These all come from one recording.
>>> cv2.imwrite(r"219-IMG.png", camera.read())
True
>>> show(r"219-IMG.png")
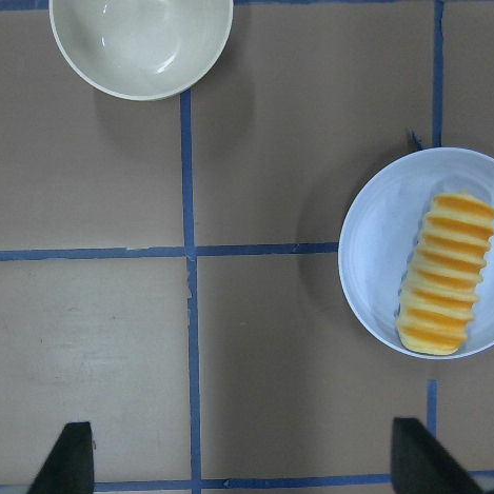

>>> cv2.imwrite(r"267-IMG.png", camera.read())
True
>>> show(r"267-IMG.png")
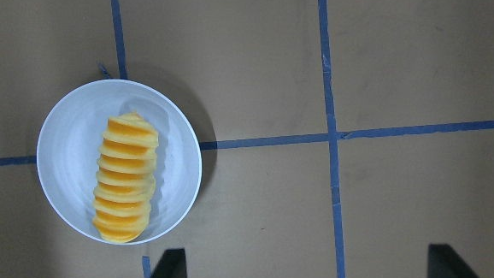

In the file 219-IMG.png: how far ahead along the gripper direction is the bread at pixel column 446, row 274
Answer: Roughly 28.5 cm.
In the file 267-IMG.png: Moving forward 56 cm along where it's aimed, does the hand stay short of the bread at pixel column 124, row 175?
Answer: Nope.
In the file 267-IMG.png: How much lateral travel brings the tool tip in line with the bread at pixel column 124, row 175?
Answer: Around 18.3 cm to the left.
